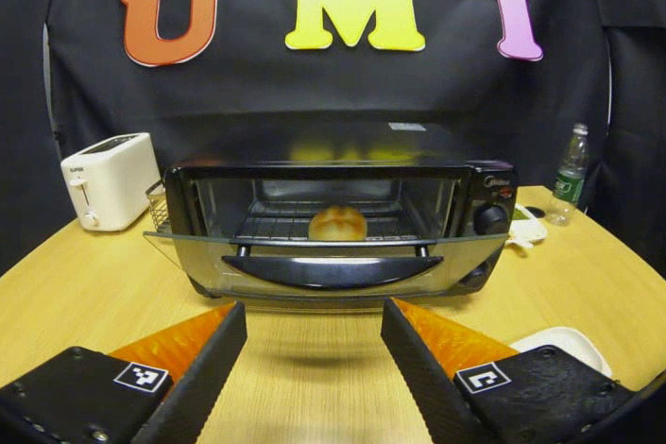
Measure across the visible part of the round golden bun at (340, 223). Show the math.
Physical size ≈ 6.2 cm
Opposite edges: (310, 223), (366, 223)
Size in pixels = 366 - 310 = 56 px
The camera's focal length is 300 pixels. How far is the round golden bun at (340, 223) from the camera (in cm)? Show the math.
Distance = focal length * physical size / size in pixels = 300 * 6.2 / 56 = 33.2 cm
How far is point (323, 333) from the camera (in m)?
0.259
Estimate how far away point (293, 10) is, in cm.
57.4
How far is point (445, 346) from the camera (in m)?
0.093
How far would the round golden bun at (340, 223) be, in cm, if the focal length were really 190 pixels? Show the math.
Distance = focal length * physical size / size in pixels = 190 * 6.2 / 56 = 21.0 cm
